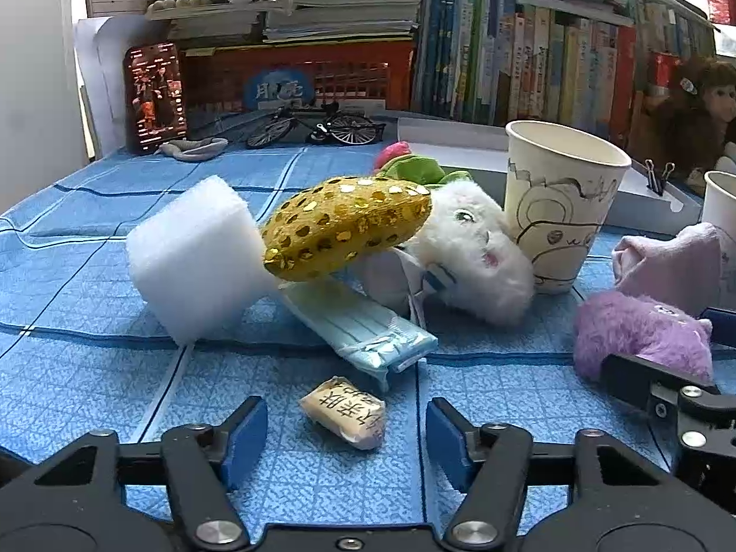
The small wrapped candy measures 1.9 cm across.
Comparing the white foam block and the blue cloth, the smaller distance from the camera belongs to the white foam block.
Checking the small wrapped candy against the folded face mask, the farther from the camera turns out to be the folded face mask.
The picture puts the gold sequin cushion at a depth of 17.5 cm.
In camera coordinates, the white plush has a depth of 20.5 cm.
